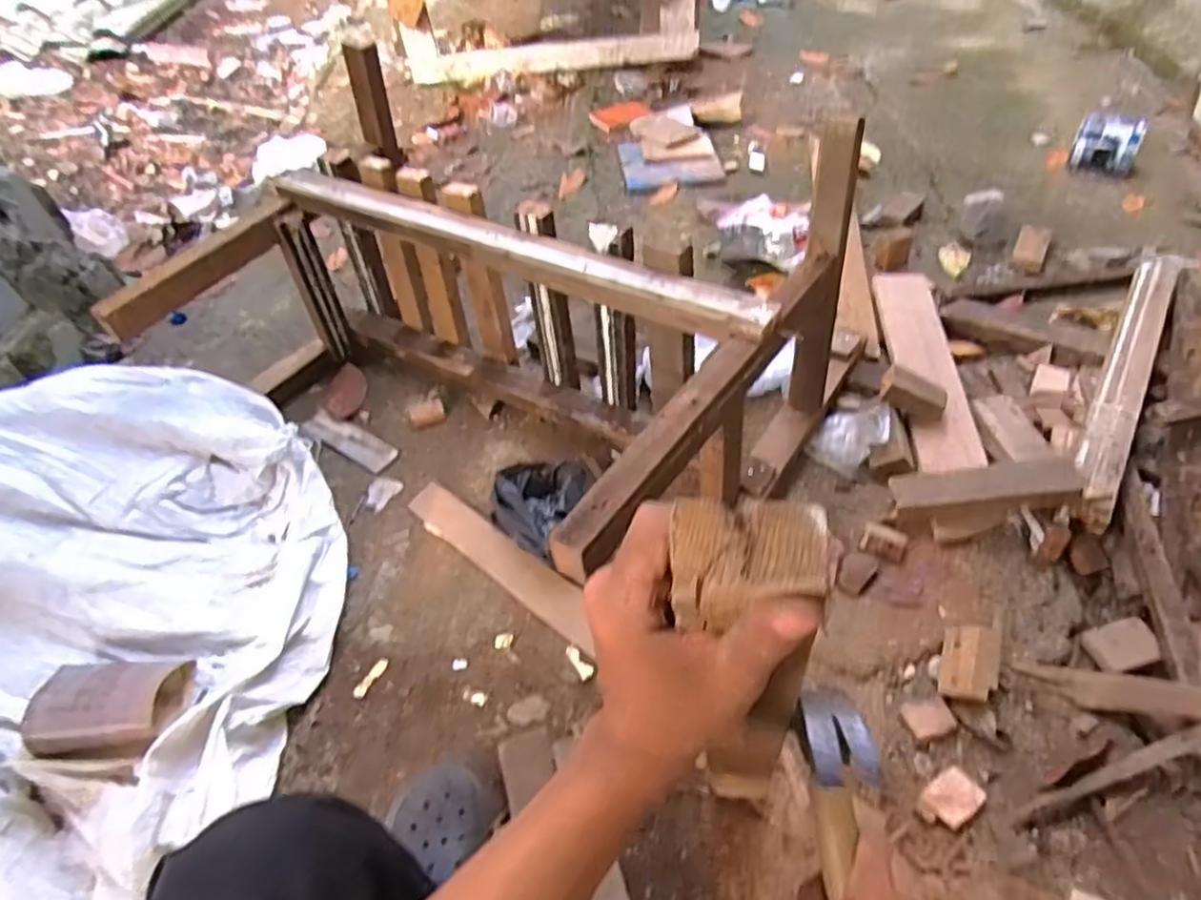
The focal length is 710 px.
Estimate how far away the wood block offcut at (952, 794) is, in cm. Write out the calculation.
Opposite edges: (925, 819), (970, 775)
Actual size: about 7.1 cm
Apparent size = sqrt((970 - 925)^2 + (819 - 775)^2) = 63 px
Distance = focal length * actual size / apparent size = 710 * 7.1 / 63 = 80.0 cm
